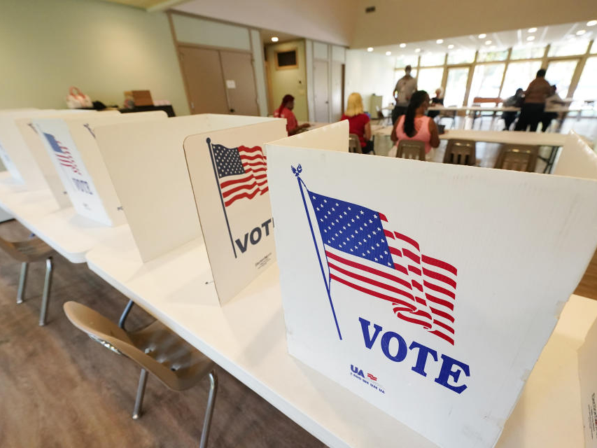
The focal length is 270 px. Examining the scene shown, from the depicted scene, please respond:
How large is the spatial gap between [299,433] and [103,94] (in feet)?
16.4

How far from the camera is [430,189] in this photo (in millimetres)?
351

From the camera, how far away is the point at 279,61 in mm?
7740

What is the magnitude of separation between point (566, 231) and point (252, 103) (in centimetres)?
654

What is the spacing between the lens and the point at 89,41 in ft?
12.9

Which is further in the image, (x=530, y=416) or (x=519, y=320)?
(x=530, y=416)

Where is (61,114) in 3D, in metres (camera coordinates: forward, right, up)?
(1.96, -1.62, 0.76)

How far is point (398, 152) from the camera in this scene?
8.44 feet

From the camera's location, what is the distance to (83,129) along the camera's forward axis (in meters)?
1.24

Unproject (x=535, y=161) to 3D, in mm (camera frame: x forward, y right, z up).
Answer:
(2338, 2151, 570)

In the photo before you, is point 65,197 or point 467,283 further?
point 65,197

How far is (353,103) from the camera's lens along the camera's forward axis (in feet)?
10.1

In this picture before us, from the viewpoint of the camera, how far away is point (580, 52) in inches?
337

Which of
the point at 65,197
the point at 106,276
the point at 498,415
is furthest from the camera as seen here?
the point at 65,197

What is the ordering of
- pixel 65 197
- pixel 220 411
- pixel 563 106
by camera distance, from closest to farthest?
pixel 220 411 → pixel 65 197 → pixel 563 106

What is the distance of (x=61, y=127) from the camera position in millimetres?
1233

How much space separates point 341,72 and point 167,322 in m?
9.35

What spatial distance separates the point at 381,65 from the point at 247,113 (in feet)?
24.2

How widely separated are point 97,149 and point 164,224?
521 mm

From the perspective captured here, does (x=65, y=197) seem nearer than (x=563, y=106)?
Yes

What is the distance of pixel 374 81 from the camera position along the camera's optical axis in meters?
10.3

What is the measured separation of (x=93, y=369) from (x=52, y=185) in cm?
109

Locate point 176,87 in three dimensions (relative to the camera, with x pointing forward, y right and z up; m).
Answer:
(4.89, -2.13, 2.41)
